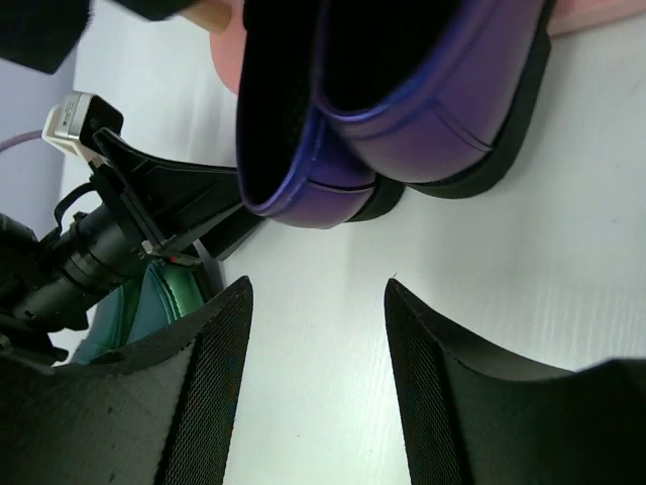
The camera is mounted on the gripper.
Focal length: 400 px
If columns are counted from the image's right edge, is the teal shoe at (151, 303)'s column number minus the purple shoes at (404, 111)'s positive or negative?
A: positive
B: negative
A: positive
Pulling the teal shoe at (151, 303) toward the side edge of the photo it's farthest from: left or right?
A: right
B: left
A: right
